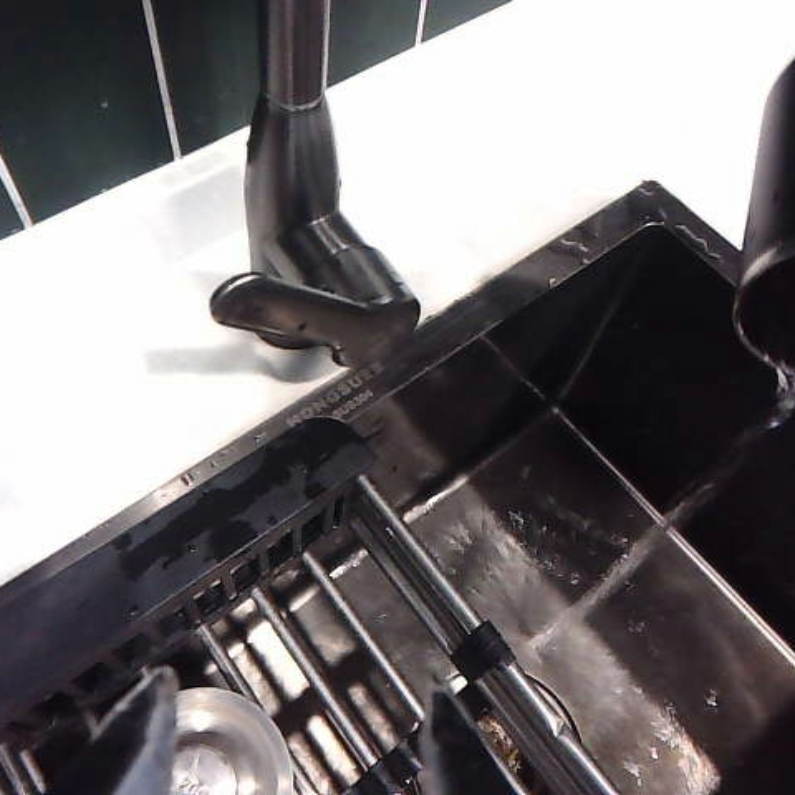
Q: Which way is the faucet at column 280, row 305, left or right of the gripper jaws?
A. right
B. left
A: B
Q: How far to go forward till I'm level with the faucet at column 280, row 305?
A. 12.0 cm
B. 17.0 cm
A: B
